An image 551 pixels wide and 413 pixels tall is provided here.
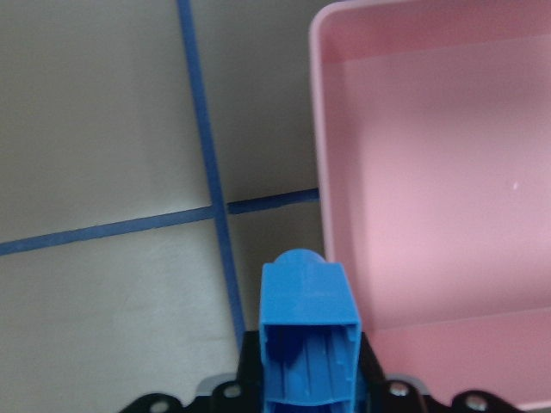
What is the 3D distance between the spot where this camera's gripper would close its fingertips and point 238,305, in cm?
18.8

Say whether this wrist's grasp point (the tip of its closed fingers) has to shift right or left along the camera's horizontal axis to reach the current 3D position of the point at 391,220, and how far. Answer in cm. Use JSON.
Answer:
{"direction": "right", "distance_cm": 8.1}

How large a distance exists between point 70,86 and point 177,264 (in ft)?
0.539

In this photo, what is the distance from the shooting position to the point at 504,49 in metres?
0.307

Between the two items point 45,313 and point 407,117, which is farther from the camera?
point 45,313

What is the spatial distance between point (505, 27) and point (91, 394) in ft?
1.464

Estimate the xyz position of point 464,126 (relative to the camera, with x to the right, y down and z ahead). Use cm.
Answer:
(14.8, -6.4, 31.6)

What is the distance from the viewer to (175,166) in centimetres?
32.2

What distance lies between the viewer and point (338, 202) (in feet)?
1.064

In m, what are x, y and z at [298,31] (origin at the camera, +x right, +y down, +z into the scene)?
(0.016, -0.136, 0.306)

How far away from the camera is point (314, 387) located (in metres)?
0.115

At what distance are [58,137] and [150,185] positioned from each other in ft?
0.266

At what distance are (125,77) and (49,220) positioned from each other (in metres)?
0.132

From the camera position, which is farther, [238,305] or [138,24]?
[238,305]

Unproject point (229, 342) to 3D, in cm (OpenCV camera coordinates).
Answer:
(-4.2, 11.6, 34.6)

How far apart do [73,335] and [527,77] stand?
0.428m

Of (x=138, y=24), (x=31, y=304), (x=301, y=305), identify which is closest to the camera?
(x=301, y=305)

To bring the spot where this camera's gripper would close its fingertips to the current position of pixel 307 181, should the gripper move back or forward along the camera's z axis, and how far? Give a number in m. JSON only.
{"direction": "forward", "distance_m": 0.164}

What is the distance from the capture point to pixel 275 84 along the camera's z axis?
1.025 ft

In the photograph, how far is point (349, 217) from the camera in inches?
12.85

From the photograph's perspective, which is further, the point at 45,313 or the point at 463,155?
the point at 45,313

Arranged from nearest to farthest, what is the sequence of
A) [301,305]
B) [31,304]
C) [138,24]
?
[301,305], [138,24], [31,304]

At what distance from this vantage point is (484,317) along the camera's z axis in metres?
0.341

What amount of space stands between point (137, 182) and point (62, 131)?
7.0cm

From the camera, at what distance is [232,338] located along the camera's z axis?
34.5cm

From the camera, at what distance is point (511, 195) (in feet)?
1.066

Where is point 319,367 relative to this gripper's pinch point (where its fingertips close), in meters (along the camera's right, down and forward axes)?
(0.001, -0.006, -0.032)
